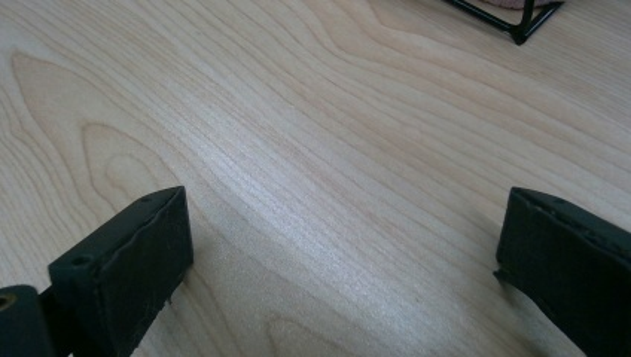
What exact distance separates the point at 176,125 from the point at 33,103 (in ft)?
0.193

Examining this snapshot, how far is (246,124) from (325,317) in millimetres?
71

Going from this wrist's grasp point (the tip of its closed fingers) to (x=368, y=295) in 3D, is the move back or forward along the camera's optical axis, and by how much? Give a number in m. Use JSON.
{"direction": "back", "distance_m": 0.022}

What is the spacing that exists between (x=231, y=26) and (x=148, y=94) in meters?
0.048

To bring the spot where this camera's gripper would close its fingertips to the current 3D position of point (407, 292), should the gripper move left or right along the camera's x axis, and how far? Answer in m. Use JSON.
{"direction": "right", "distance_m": 0.017}

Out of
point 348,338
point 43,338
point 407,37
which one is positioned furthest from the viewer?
point 407,37

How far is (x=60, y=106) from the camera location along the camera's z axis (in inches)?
4.86

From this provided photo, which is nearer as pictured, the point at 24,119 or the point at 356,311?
the point at 356,311

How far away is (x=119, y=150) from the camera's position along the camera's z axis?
0.373 ft

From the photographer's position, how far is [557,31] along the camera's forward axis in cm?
13.9

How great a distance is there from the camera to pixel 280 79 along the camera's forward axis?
128 millimetres

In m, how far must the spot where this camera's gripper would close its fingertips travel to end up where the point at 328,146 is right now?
0.018

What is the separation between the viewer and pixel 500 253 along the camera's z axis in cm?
8.8

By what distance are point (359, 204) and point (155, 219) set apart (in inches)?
2.34

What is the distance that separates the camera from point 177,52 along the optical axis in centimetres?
13.6

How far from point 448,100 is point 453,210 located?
0.045m

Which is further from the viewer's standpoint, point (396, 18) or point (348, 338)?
point (396, 18)

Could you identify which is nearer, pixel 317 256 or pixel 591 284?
pixel 591 284

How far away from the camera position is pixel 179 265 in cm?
7.8

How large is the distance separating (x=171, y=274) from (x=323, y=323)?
0.136 ft

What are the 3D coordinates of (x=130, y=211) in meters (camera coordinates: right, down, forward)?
(-0.040, 0.007, 0.069)

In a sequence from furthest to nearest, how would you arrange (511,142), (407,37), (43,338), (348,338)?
(407,37), (511,142), (348,338), (43,338)

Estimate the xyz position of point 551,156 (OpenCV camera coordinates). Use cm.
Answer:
(8.2, -0.7, 11.1)

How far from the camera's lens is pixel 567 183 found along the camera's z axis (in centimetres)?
10.6

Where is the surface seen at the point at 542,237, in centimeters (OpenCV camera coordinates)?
(5.0, 1.3, 7.1)

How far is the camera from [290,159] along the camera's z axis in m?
0.111

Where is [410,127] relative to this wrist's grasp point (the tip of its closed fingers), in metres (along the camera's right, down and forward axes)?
(0.026, -0.025, 0.005)
